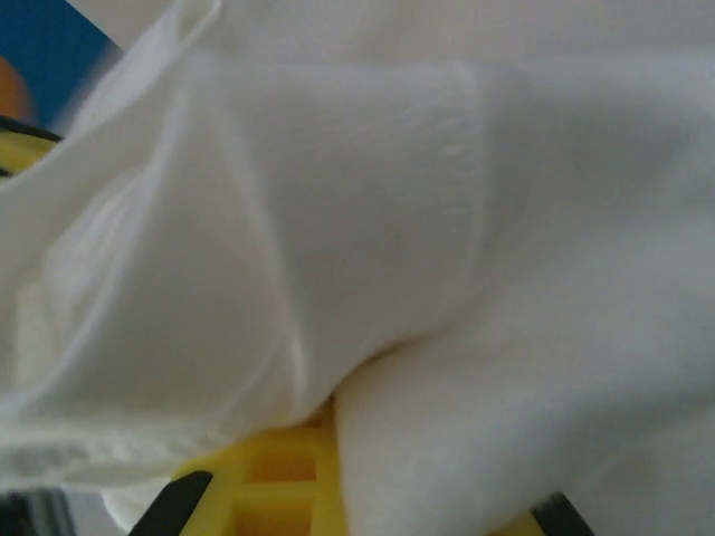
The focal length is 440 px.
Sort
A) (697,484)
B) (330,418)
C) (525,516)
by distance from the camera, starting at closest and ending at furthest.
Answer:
(525,516) → (330,418) → (697,484)

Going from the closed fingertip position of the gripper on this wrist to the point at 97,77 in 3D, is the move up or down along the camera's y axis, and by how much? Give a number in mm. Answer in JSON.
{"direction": "up", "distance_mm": 297}

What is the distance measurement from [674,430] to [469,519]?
18.1cm

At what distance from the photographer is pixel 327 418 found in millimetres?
80

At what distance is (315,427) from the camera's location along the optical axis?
3.12 inches

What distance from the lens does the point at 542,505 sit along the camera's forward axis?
5.7 centimetres

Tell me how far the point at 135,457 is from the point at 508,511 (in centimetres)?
5.6

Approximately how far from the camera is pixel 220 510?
5.5 cm

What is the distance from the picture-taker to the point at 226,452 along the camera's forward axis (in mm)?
69

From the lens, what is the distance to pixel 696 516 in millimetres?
171

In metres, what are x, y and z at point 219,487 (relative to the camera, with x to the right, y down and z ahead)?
(-0.019, 0.030, 0.060)

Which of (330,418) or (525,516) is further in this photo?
(330,418)

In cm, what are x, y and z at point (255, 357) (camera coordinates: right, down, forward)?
(-1.6, 1.4, 6.9)

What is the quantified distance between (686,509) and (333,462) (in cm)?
18.5

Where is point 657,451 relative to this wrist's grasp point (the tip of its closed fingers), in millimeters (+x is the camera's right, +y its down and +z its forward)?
(128, 45, 92)

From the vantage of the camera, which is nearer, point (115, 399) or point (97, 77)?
point (115, 399)

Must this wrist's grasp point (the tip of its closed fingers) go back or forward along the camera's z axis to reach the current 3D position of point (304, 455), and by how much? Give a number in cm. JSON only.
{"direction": "back", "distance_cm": 2.3}

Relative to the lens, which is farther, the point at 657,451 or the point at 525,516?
the point at 657,451

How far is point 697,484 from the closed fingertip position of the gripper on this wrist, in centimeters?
16.7

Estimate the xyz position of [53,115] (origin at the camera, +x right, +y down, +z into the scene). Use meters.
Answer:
(-0.403, -0.203, 0.579)

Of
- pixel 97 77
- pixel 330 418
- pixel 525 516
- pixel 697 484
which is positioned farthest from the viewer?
pixel 97 77

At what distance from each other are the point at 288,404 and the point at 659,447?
0.190 m

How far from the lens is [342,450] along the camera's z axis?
0.227ft

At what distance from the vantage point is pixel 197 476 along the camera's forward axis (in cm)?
6.3

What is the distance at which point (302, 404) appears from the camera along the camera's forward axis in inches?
2.84
